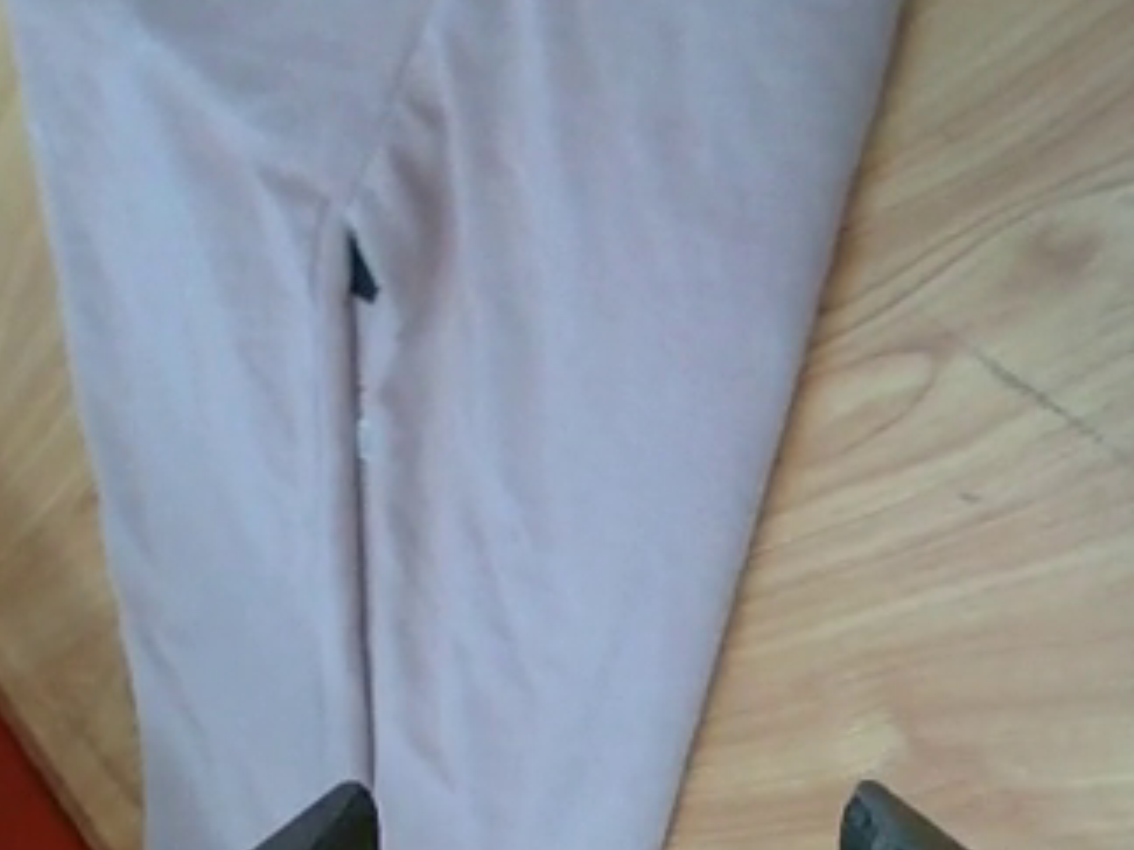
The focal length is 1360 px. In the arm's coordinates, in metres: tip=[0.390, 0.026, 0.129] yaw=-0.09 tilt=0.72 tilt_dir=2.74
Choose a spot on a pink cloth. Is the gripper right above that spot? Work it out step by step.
Pink cloth: pixel (547, 40)
Spot straight below the gripper: (1056, 422)
Offset right in the picture: about -0.098 m
Offset up in the picture: about 0.044 m
Picture right, in the arm's axes = (cos(yaw), sin(yaw)) = (cos(-0.09), sin(-0.09)) = (0.996, -0.090)
Picture up, in the arm's axes = (-sin(yaw), cos(yaw)) = (0.090, 0.996)
Move = offset right * picture right + offset up * picture up = -0.098 * (0.996, -0.090) + 0.044 * (0.090, 0.996) = (-0.094, 0.053) m
Target = tip + move = (0.390, 0.026) + (-0.094, 0.053) = (0.296, 0.079) m
Distance to move = sqrt((-0.094)^2 + 0.053^2) = 0.108 m
Lined up (within 0.02 m)? 0.108 >= 0.02, so no
